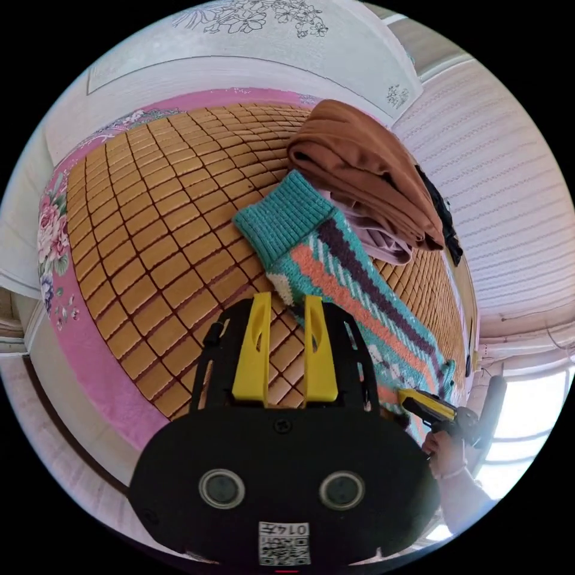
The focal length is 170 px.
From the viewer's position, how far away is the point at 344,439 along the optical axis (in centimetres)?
4.0

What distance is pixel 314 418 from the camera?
0.05 m

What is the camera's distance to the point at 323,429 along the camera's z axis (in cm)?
4.4

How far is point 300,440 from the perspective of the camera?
0.04m

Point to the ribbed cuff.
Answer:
(281, 218)

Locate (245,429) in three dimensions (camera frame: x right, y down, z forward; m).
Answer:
(-0.015, 0.045, 0.043)

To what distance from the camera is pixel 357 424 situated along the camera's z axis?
4.4 cm

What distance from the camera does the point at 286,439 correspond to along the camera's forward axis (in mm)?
41

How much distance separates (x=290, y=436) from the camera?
0.04 meters

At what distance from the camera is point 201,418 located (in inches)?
1.74
